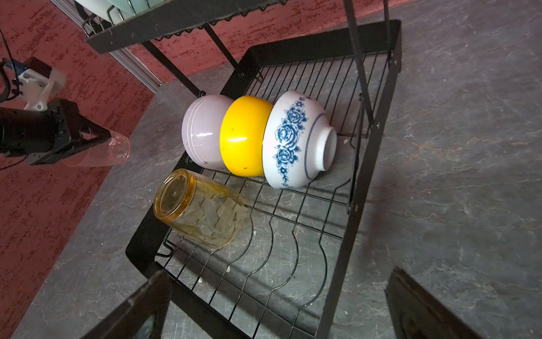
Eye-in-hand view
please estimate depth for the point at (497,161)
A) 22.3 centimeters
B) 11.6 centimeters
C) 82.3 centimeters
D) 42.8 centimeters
A

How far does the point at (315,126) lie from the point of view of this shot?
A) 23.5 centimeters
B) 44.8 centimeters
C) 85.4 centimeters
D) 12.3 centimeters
A

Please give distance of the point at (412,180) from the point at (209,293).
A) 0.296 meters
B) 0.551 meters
A

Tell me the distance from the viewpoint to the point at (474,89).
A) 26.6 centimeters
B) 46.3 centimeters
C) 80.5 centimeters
A

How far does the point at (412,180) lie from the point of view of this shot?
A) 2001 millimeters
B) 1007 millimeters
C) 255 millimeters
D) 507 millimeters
C

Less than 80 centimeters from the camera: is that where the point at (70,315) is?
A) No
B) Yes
B

